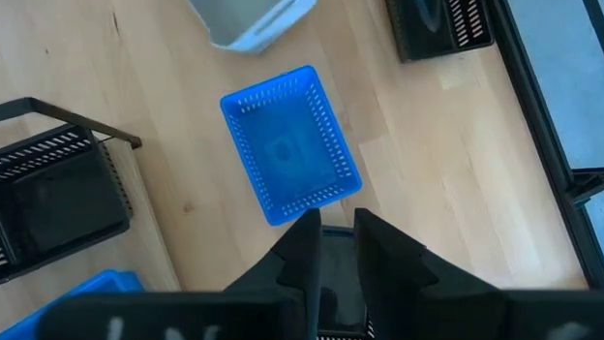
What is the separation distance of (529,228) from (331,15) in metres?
0.411

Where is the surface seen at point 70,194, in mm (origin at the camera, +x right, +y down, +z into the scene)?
(-246, 26, 330)

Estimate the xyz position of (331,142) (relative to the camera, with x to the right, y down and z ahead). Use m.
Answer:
(0.036, -0.033, 0.385)

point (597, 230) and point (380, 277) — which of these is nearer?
point (380, 277)

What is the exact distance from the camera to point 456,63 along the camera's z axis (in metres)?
0.438

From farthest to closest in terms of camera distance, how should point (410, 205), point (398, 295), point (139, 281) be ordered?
point (410, 205), point (139, 281), point (398, 295)

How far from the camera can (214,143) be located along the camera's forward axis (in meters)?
0.390

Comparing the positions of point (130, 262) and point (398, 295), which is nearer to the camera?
point (398, 295)

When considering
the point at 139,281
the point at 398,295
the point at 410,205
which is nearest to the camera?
the point at 398,295

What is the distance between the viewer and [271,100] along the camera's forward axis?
0.383m

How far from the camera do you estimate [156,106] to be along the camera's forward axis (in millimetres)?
382

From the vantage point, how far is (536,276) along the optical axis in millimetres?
443

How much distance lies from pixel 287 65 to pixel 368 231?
0.357 meters

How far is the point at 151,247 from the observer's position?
0.341 metres

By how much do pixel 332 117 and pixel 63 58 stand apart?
32.8 cm

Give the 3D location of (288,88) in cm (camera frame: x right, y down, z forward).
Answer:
(-1.6, -9.7, 37.3)

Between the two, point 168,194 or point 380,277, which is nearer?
point 380,277

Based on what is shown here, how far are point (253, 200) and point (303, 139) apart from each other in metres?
0.101

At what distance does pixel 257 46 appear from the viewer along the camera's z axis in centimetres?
38.7

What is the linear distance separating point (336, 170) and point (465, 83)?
8.89 inches

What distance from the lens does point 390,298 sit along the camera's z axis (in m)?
0.070

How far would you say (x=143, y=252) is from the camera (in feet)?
1.117

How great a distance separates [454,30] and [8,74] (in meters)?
0.565
